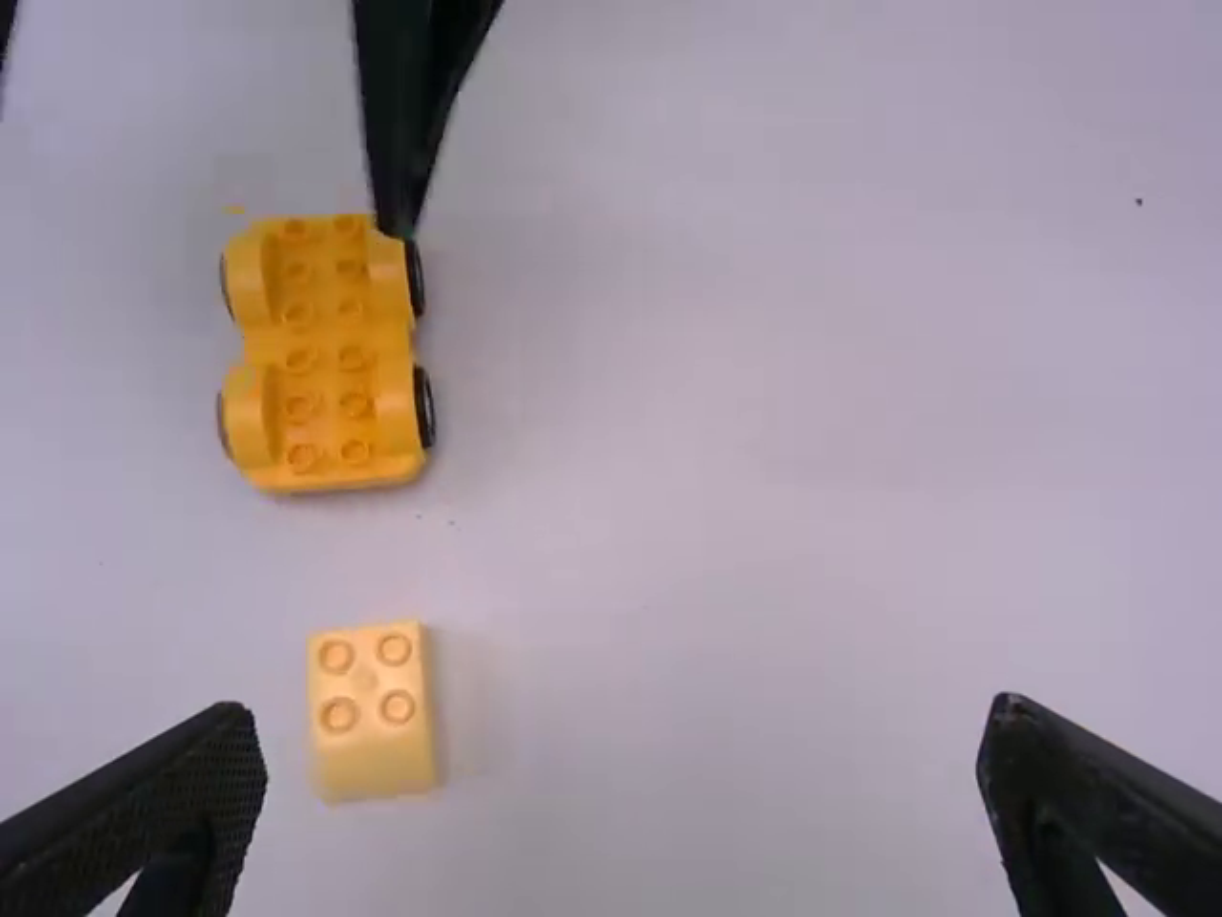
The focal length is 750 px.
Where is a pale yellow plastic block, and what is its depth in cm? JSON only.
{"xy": [371, 705], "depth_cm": 20.5}
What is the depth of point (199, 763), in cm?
8.2
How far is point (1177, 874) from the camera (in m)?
0.06
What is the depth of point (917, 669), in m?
0.25
